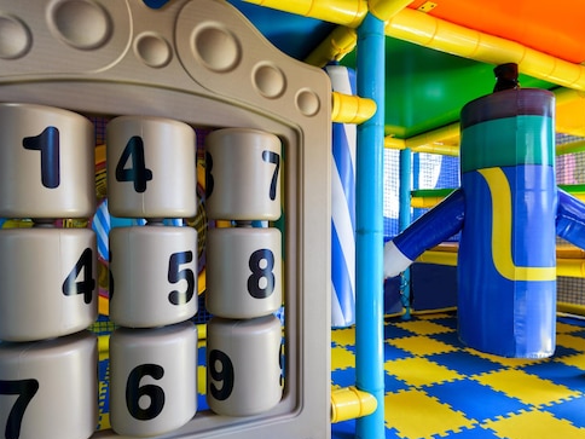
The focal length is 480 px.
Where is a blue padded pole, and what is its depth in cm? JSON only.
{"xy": [370, 235], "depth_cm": 132.4}
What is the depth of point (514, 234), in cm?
139.7
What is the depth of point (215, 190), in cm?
108.5
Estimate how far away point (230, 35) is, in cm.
107.7
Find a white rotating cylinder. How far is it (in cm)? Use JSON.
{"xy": [41, 397], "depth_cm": 91.8}
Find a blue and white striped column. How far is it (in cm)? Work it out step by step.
Pixel: (342, 207)
Edge pixels: (342, 67), (345, 325)
Size in pixels = sqrt((345 - 342)^2 + (325 - 67)^2) = 258 px
Physical size ≈ 91.3 cm
Distance from the camera = focal length * physical size / size in pixels = 480 * 91.3 / 258 = 169.9 cm
